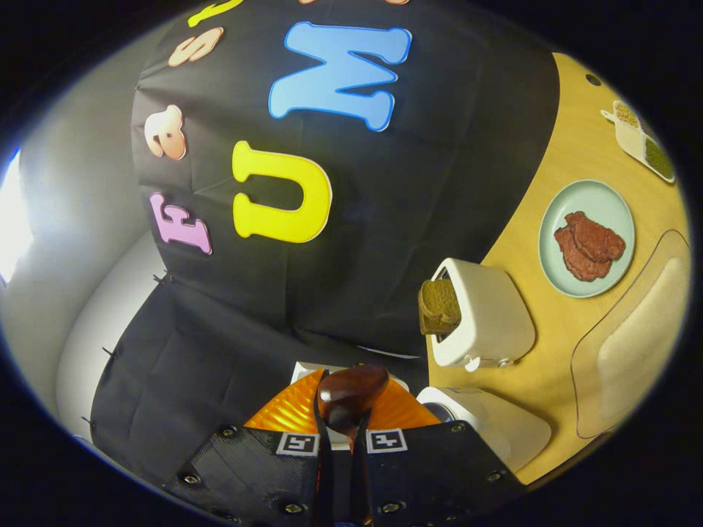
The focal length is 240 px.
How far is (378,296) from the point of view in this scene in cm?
72.4

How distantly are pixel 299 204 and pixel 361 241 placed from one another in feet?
0.640

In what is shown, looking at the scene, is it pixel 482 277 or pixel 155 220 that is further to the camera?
pixel 155 220

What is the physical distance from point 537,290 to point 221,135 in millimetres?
817

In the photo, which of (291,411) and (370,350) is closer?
(291,411)

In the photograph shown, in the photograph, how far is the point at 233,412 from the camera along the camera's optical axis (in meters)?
0.768

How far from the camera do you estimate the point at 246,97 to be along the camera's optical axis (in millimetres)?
377

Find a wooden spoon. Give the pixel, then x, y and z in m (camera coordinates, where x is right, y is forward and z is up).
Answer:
(348,399), at (0.000, 0.087, -0.067)

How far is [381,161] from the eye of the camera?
0.466 meters

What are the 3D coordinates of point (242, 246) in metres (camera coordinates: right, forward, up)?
(-0.344, 0.689, 0.063)

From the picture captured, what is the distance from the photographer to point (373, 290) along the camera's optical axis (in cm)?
71.6

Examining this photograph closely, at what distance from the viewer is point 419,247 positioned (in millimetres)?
605

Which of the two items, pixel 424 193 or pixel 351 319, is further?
pixel 351 319

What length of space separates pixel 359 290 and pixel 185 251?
26.74 inches

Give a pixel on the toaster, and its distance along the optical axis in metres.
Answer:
(491, 322), 0.320 metres

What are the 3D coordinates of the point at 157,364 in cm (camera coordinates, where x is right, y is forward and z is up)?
(-95.9, 76.8, -56.7)

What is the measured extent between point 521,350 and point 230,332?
100.5cm

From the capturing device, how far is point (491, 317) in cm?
32.9

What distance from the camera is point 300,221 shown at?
60.7 centimetres
